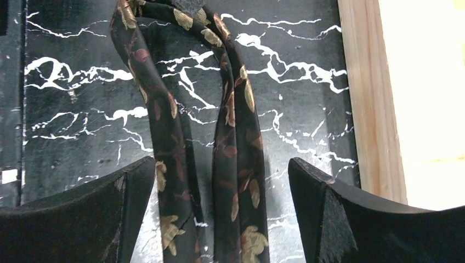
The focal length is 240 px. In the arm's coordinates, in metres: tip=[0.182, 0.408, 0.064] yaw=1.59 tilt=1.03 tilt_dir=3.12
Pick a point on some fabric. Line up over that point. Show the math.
Fabric: at (238, 180)
Where the gripper would land: (219, 163)
Gap right in the image ≈ 0.014 m
Gap up in the image ≈ -0.013 m
Image right, in the arm's axes = (cos(yaw), sin(yaw)) = (cos(1.59), sin(1.59)) = (-0.019, 1.000)
Image up, in the arm's axes = (-sin(yaw), cos(yaw)) = (-1.000, -0.019)
Move = gap right × image right + gap up × image up = 0.014 × (-0.019, 1.000) + (-0.013) × (-1.000, -0.019) = (0.013, 0.014) m
Target = tip + move = (0.182, 0.408) + (0.013, 0.014) = (0.195, 0.422) m
Length of the move = √(0.013² + 0.014²) = 0.019 m
Lined up already (within 0.02 m)? 0.019 < 0.02, so yes
